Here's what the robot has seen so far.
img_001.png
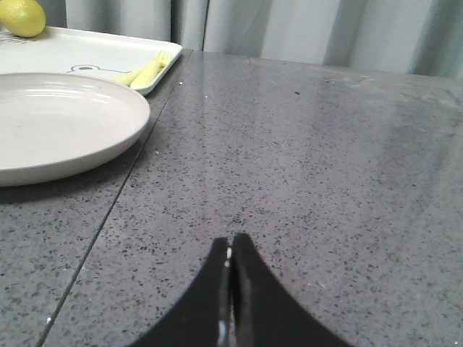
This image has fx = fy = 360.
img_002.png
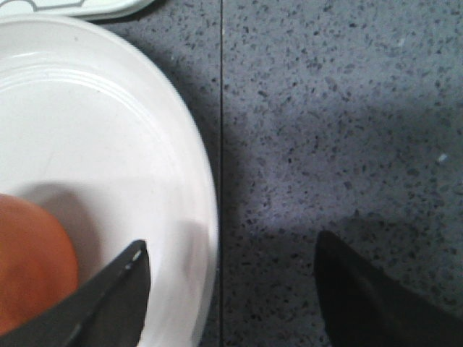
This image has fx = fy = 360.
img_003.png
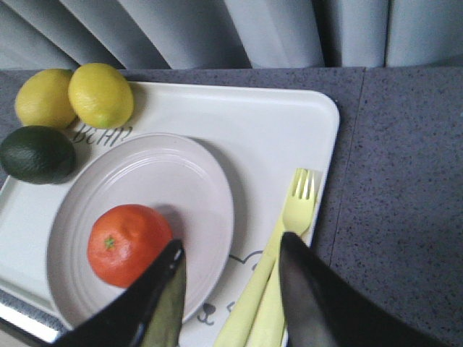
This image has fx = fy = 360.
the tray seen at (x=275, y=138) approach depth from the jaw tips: 0.220 m
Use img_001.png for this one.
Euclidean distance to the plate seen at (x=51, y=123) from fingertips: 0.278 m
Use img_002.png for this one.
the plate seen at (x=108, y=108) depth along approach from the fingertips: 0.067 m
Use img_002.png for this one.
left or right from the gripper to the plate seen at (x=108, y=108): left
